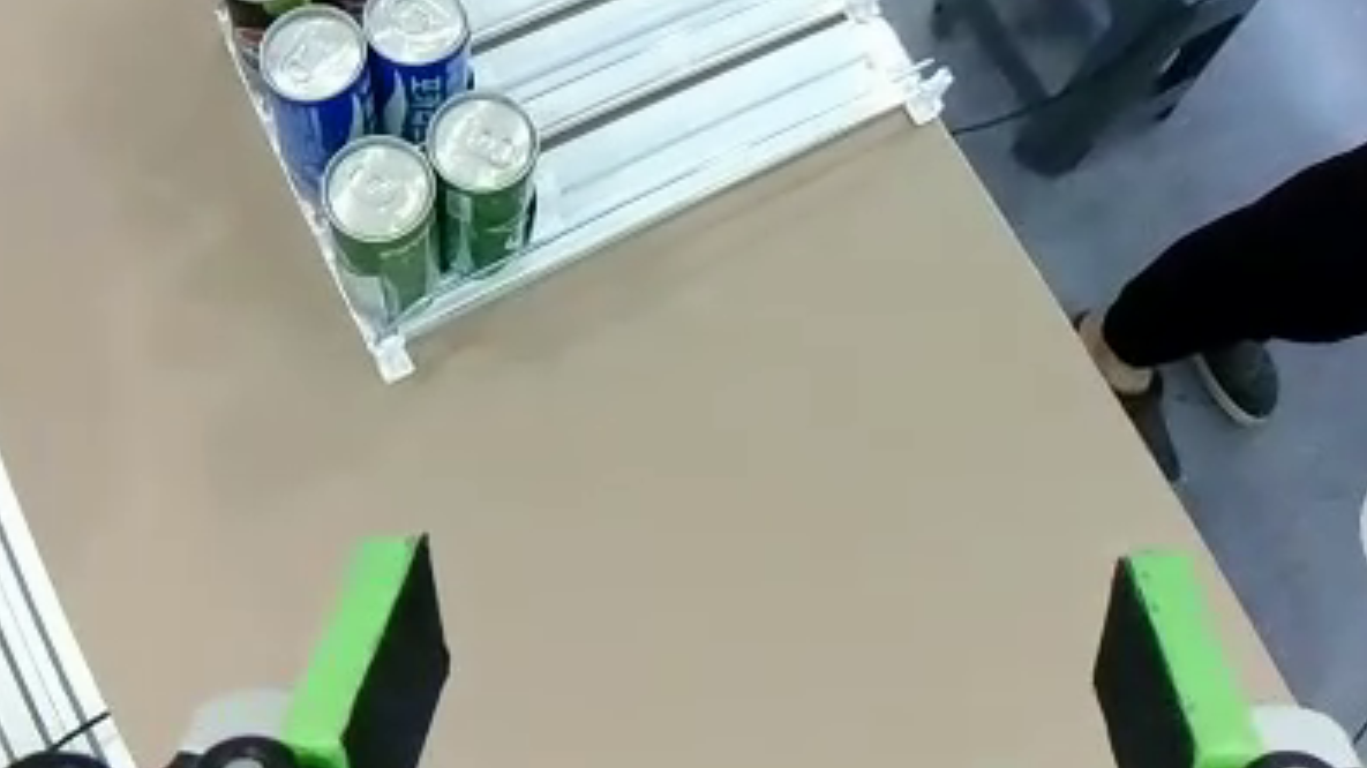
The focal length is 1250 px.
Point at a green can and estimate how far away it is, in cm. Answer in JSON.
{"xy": [378, 188], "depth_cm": 54.7}
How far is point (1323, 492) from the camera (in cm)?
174.5
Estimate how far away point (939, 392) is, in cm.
71.2
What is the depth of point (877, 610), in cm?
65.9
